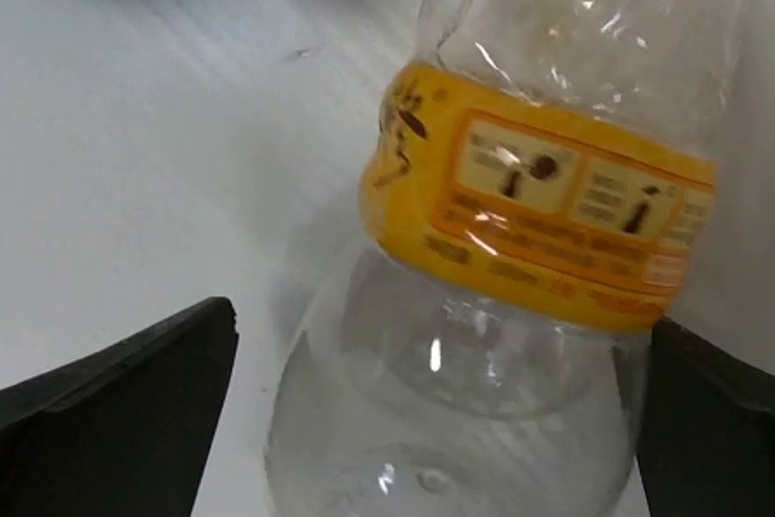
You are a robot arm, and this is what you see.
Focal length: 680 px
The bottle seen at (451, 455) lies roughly 4.0 cm from the fingertips.
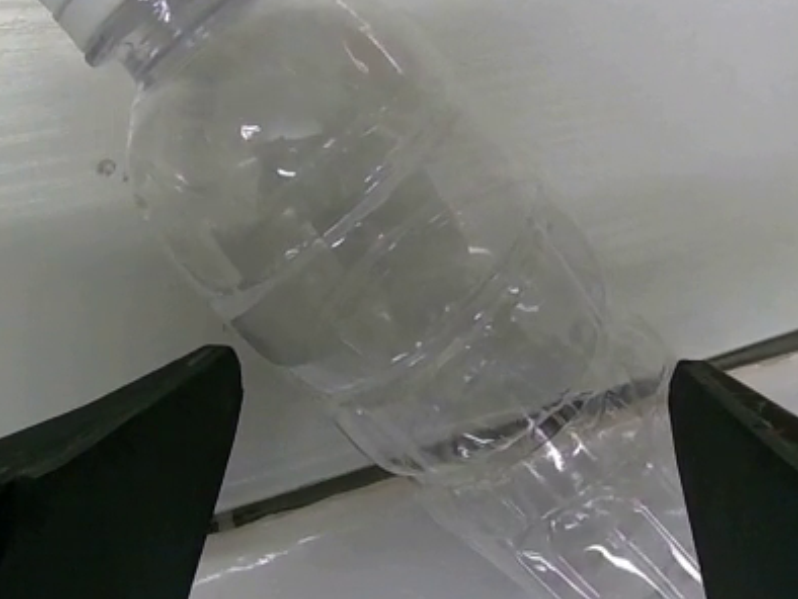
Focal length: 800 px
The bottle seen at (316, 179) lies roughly 5.0 cm from the fingertips.
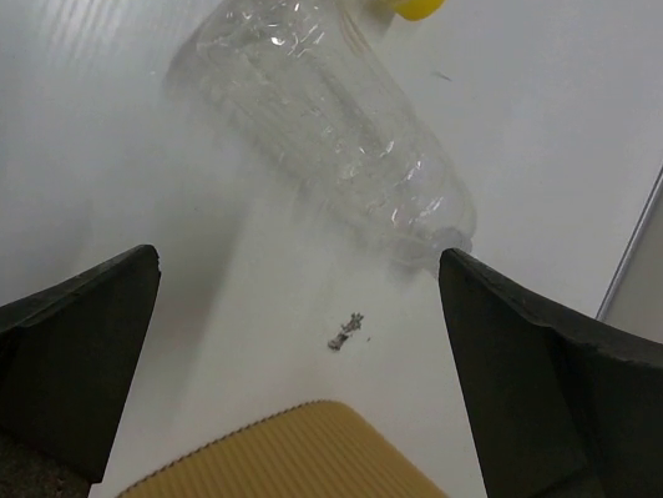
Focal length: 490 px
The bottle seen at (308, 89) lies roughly 13.2 cm from the fingertips.
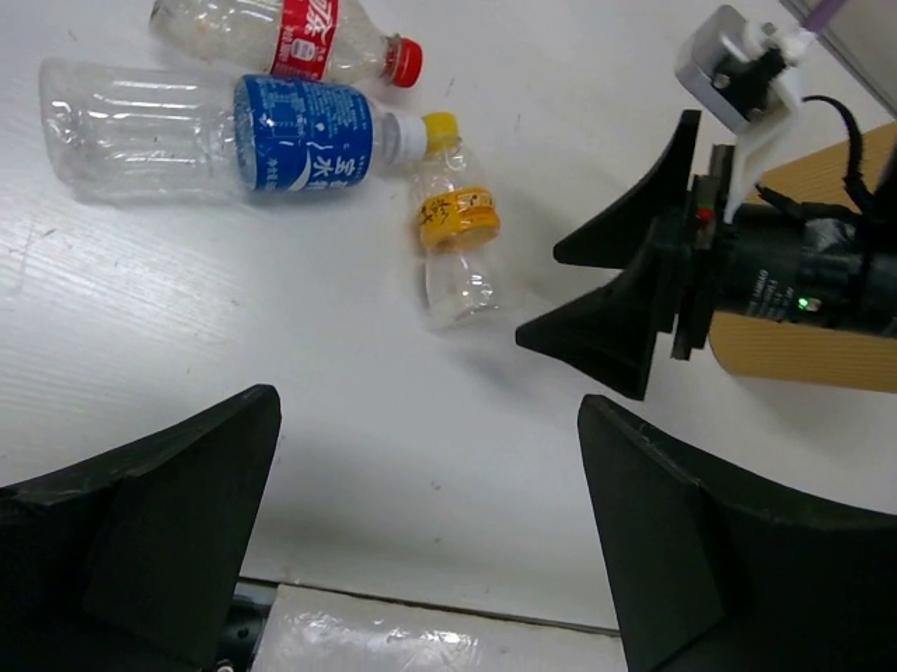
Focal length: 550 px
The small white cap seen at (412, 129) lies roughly 25.5 cm from the fingertips.
